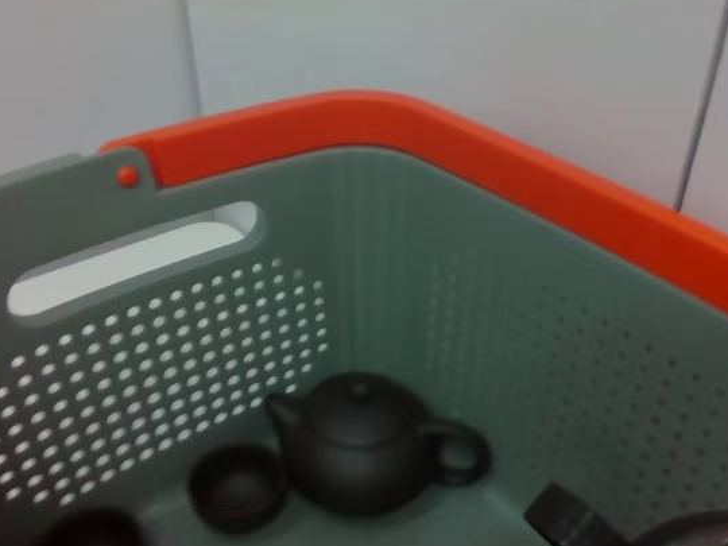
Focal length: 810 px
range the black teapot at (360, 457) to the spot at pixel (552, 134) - 17.8 cm
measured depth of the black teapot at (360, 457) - 39.9 cm
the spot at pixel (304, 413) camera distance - 41.7 cm
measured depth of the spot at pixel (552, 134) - 35.7 cm
